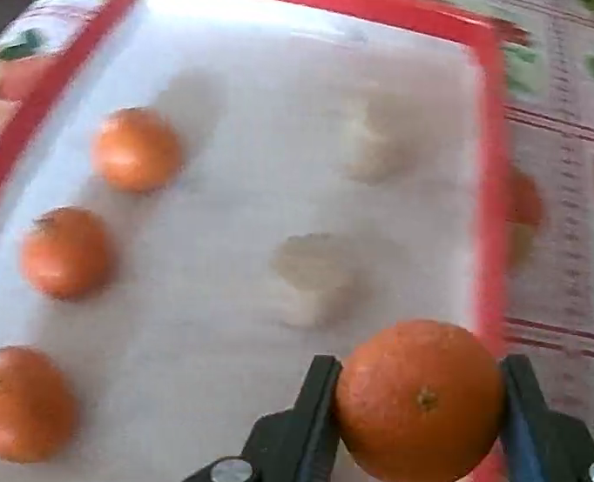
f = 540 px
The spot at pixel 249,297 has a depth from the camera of 19.0 cm.
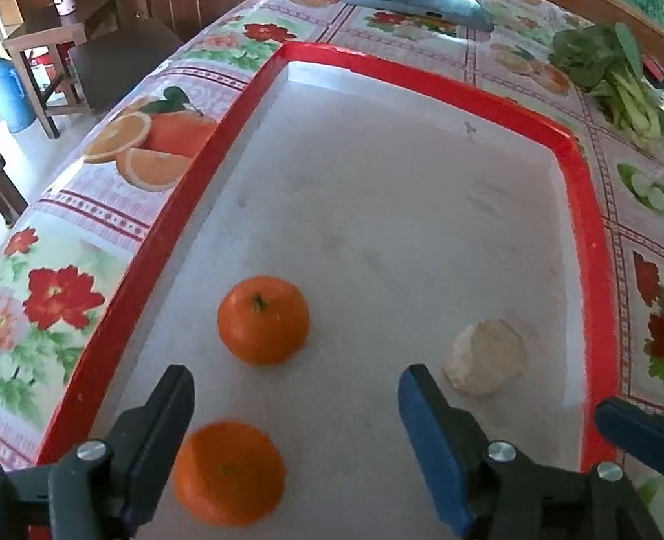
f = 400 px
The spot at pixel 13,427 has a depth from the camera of 11.7 cm.
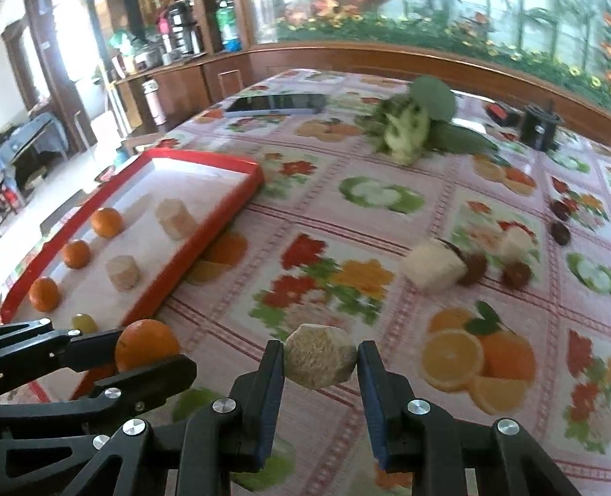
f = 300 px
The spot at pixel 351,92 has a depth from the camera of 49.4 cm.
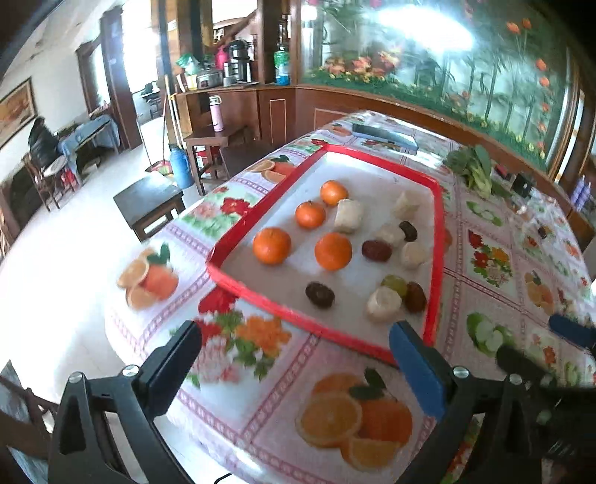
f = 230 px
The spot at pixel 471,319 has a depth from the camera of 18.2 cm.
